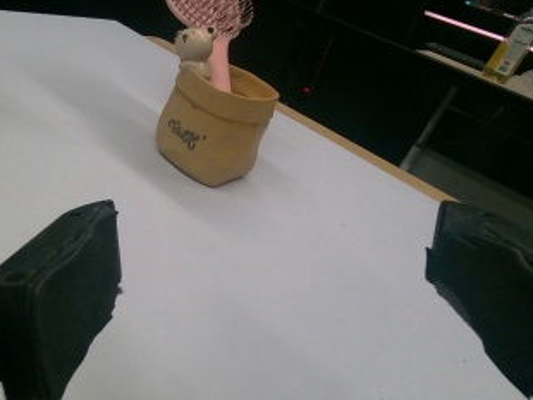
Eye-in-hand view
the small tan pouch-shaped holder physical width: 3.0 inches.
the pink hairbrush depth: 11.7 inches.
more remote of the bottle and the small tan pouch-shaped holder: The bottle.
